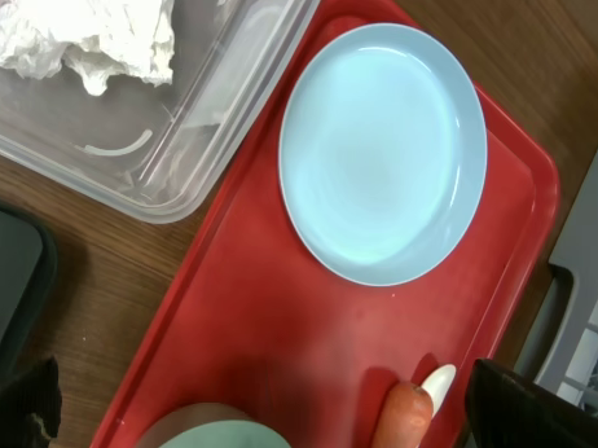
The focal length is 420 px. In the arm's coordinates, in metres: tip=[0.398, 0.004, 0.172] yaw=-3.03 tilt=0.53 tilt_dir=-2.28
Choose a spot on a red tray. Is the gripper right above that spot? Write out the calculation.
Red tray: at (278, 341)
Going straight down, the gripper lands at: (148, 256)
Offset right in the image ~ 0.090 m
Offset up in the image ~ -0.066 m
Image right, in the arm's axes = (cos(yaw), sin(yaw)) = (cos(-3.03), sin(-3.03)) = (-0.994, -0.111)
Image up, in the arm's axes = (-sin(yaw), cos(yaw)) = (0.111, -0.994)
Move = offset right * image right + offset up * image up = 0.090 * (-0.994, -0.111) + (-0.066) * (0.111, -0.994) = (-0.097, 0.056) m
Goal = tip + move = (0.398, 0.004) + (-0.097, 0.056) = (0.301, 0.060) m
Length of the move = sqrt((-0.097)**2 + 0.056**2) = 0.112 m
Lined up (within 0.02 m)? 0.112 >= 0.02, so no
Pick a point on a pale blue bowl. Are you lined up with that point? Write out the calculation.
Pale blue bowl: at (385, 132)
Going straight down, the gripper lands at: (148, 256)
Offset right in the image ~ 0.174 m
Offset up in the image ~ 0.086 m
Image right, in the arm's axes = (cos(yaw), sin(yaw)) = (cos(-3.03), sin(-3.03)) = (-0.994, -0.111)
Image up, in the arm's axes = (-sin(yaw), cos(yaw)) = (0.111, -0.994)
Move = offset right * image right + offset up * image up = 0.174 * (-0.994, -0.111) + 0.086 * (0.111, -0.994) = (-0.163, -0.105) m
Goal = tip + move = (0.398, 0.004) + (-0.163, -0.105) = (0.235, -0.101) m
Length of the move = sqrt((-0.163)**2 + (-0.105)**2) = 0.194 m
Lined up (within 0.02 m)? 0.194 >= 0.02, so no
